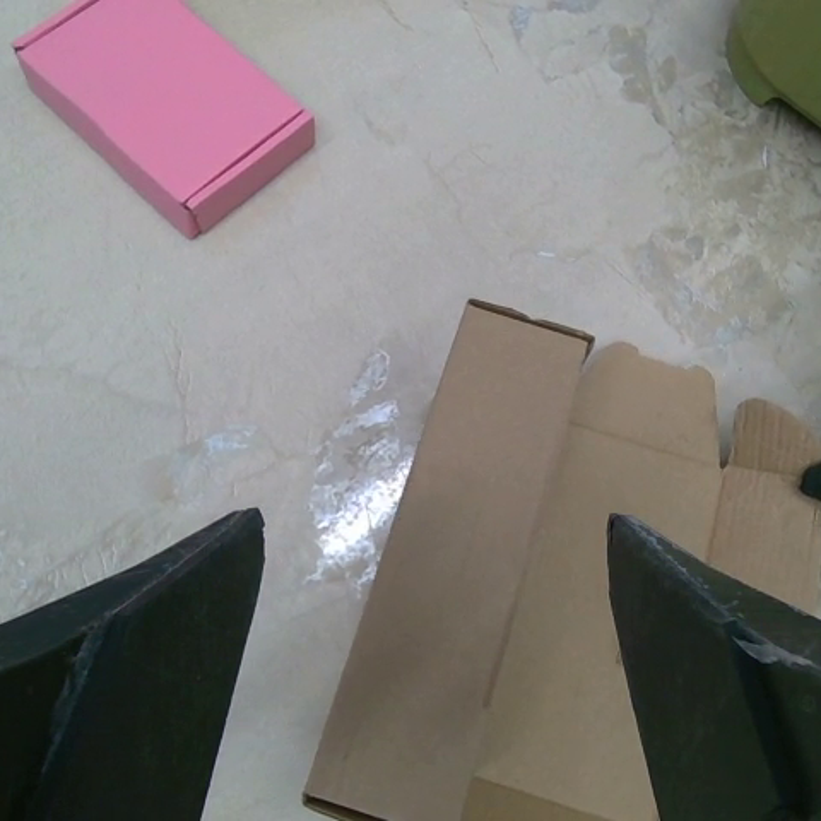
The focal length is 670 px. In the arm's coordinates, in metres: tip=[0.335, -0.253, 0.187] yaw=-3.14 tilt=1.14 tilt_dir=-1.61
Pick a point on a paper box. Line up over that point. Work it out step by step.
Paper box: pixel (563, 760)
Where the gripper would land: (416, 559)
Offset right in the picture ≈ 0.071 m
Offset up in the picture ≈ -0.081 m
Picture right, in the arm's axes = (cos(yaw), sin(yaw)) = (cos(-3.14), sin(-3.14)) = (-1.000, -0.002)
Picture up, in the arm's axes = (-sin(yaw), cos(yaw)) = (0.002, -1.000)
Move = offset right × picture right + offset up × picture up = 0.071 × (-1.000, -0.002) + (-0.081) × (0.002, -1.000) = (-0.071, 0.081) m
Goal = tip + move = (0.335, -0.253) + (-0.071, 0.081) = (0.264, -0.172) m
Distance to move = √((-0.071)² + 0.081²) = 0.108 m
Lined up to begin with (within 0.02 m)? 0.108 ≥ 0.02, so no
